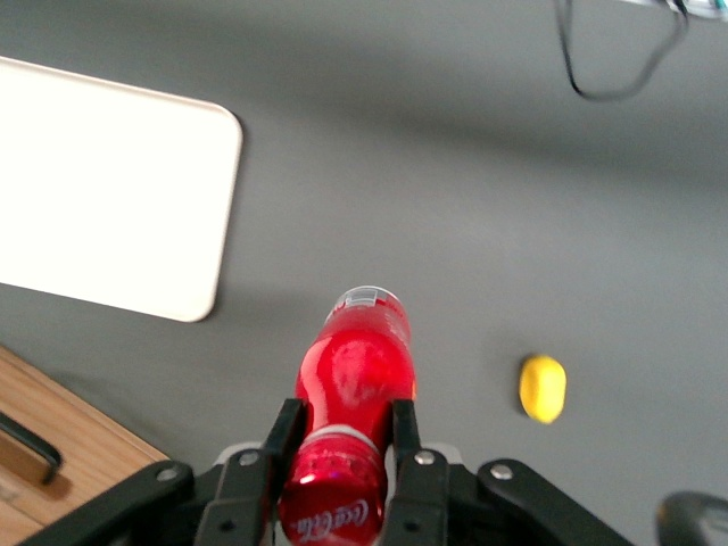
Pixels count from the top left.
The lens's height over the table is 55 cm.
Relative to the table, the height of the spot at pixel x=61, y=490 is 12 cm.
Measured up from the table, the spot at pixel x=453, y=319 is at 0 cm.
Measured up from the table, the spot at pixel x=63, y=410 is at 3 cm.
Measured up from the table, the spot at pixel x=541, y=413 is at 4 cm.
